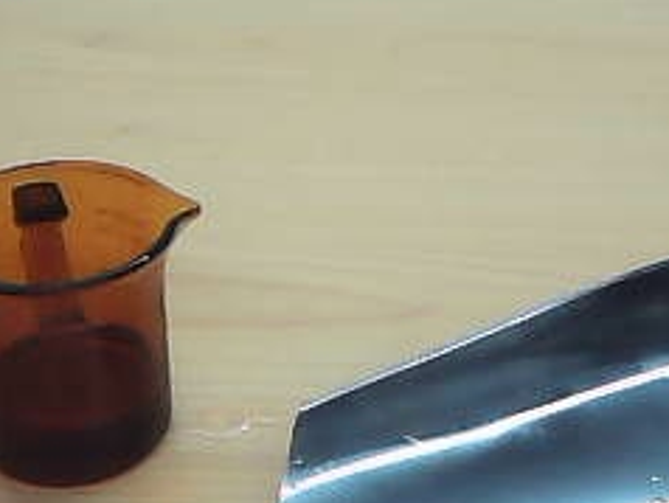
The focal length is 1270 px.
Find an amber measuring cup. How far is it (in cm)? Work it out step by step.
Pixel: (43, 254)
Endpoints: (11, 475), (54, 160)
Apparent size = √((54 − 11)² + (475 − 160)²) = 318 px
Physical size ≈ 7.8 cm
Distance from the camera = focal length × physical size / apparent size = 1270 × 7.8 / 318 = 31.2 cm
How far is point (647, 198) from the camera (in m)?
0.431
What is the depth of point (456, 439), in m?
0.300
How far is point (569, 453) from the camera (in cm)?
29.6
